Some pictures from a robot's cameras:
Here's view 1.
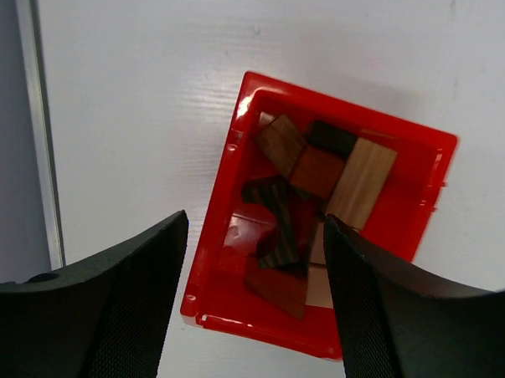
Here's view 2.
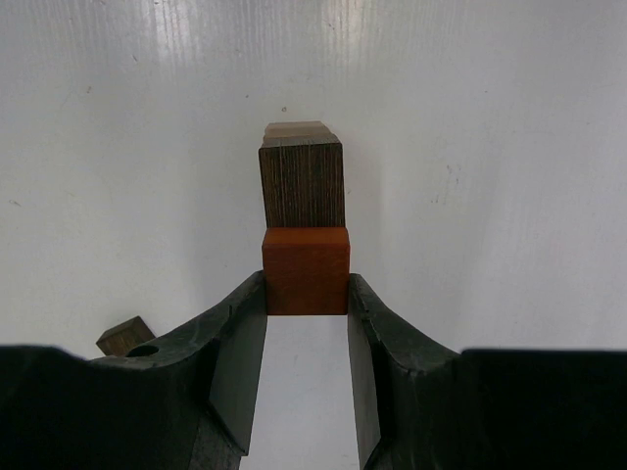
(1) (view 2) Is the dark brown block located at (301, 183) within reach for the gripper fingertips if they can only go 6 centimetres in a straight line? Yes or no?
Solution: yes
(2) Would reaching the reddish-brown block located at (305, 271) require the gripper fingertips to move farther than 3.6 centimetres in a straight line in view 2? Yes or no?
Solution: no
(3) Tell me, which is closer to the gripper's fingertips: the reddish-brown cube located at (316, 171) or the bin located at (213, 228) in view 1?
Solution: the bin
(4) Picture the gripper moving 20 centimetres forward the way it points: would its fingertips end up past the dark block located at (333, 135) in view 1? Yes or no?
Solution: yes
